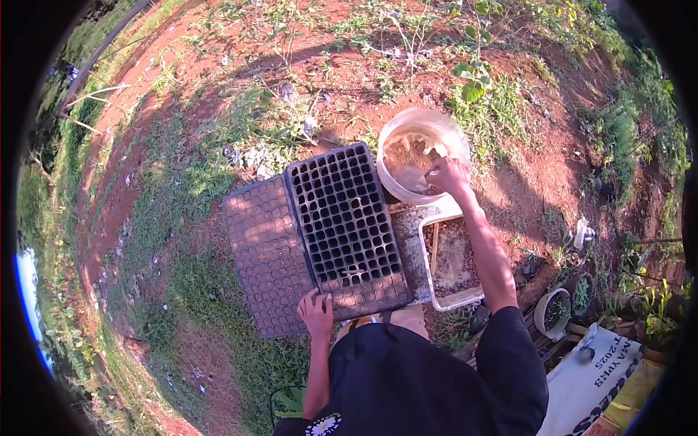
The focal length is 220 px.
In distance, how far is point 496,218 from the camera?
137.0cm

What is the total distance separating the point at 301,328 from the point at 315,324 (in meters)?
0.15

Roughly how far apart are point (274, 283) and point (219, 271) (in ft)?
3.60

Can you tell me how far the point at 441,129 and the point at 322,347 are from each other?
704 millimetres

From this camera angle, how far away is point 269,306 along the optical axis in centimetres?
67.6

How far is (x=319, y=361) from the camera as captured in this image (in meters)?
0.49

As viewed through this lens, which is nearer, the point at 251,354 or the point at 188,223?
the point at 251,354

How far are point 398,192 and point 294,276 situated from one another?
0.41m

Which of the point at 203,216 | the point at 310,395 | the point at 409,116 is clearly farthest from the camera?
the point at 203,216

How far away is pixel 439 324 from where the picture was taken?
1.29m

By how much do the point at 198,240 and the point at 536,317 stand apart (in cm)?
265.2

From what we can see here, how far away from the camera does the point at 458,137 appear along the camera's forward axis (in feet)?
1.76

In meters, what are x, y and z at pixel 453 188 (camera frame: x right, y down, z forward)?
(0.204, -0.066, 0.442)

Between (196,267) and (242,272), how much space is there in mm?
1203

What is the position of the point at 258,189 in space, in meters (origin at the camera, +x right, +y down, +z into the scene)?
(-0.337, -0.103, 0.699)

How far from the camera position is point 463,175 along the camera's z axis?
453 mm

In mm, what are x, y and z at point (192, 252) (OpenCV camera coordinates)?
(-1431, 288, 1534)

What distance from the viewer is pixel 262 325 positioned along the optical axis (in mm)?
674

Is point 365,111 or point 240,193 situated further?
point 365,111

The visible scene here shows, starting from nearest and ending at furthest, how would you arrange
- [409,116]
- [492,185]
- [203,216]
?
[409,116] < [492,185] < [203,216]

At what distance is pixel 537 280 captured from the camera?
1143 millimetres

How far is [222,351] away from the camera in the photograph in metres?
1.49

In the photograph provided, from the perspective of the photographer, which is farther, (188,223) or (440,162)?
(188,223)
